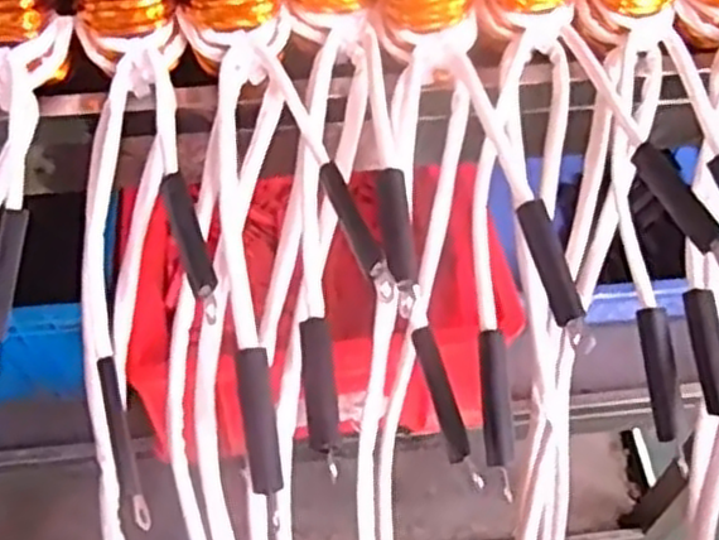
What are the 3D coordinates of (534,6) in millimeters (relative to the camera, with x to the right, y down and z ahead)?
(92, -138, 450)

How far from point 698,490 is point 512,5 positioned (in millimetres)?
259

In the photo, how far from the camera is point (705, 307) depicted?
0.384 m

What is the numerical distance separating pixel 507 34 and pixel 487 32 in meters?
0.011

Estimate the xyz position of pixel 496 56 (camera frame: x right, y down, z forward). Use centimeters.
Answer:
(7.2, -11.2, 45.2)

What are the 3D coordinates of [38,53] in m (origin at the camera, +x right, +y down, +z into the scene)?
(-0.154, -0.104, 0.422)

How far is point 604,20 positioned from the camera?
1.457 ft

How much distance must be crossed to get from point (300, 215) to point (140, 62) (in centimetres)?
10.8

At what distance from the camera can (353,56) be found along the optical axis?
439 millimetres

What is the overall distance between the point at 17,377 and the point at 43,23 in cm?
38.8

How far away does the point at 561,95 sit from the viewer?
43.9 centimetres

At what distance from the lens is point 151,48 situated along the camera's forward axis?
42.5 centimetres

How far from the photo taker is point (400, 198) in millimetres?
392

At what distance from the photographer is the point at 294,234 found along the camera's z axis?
416mm

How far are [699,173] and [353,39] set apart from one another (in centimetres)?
18.2

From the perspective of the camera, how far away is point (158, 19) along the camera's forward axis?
1.407 ft

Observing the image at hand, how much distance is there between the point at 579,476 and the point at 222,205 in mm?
894

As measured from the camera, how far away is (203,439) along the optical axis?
0.387 metres
